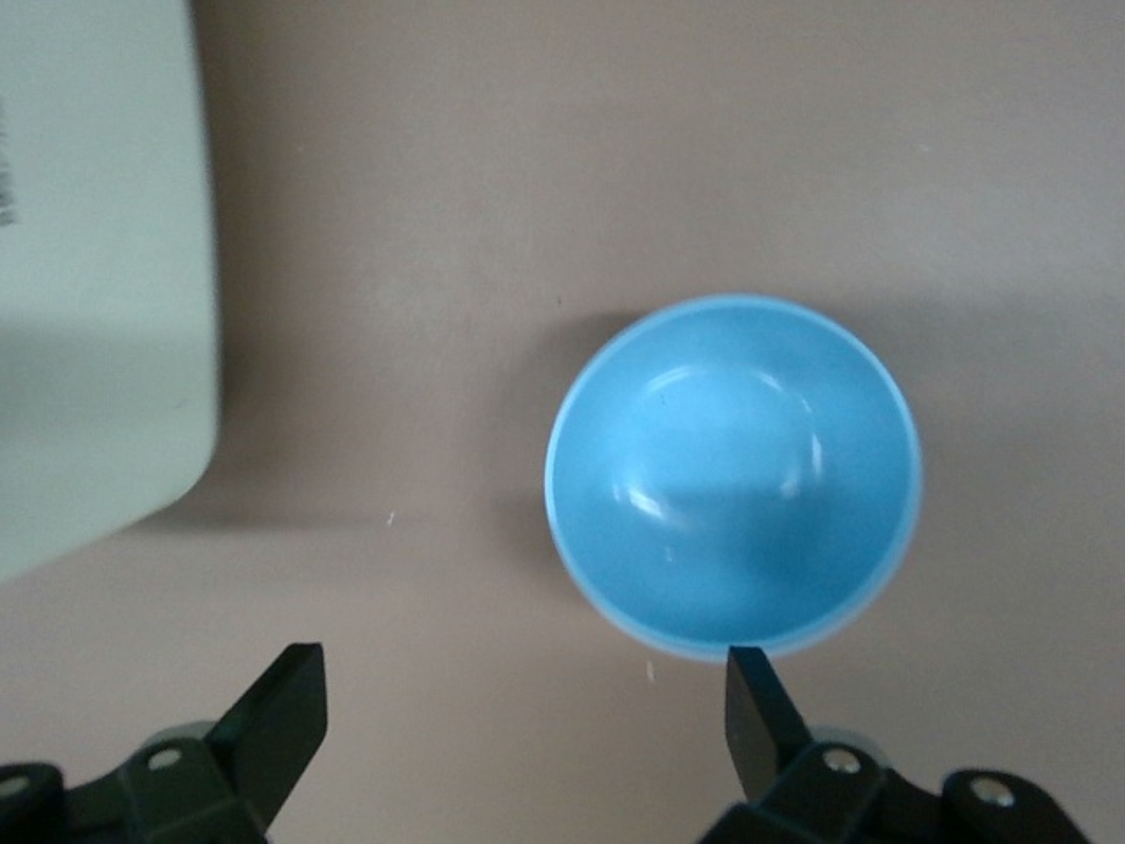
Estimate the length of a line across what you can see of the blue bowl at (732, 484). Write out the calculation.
Physical size ≈ 13.9 cm
Edge pixels: (545, 477), (920, 477)
Size in the image = 920 − 545 = 375 px
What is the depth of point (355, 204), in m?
0.282
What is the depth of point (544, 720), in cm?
32.4
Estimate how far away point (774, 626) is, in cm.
26.6
